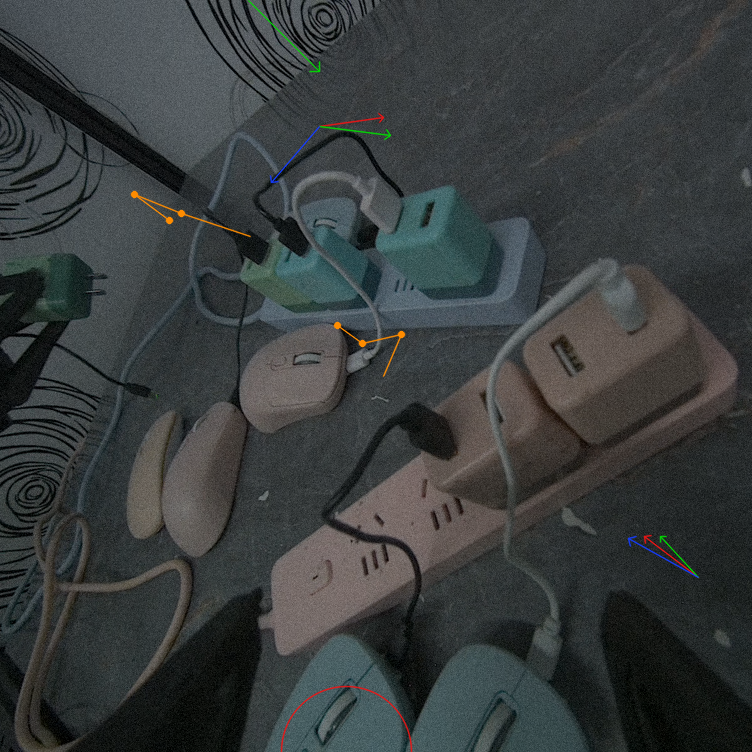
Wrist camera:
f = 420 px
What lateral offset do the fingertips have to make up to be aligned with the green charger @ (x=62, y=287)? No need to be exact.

Best guess: 11 inches to the left.

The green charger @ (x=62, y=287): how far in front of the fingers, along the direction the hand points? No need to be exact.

9 inches along the approach axis.

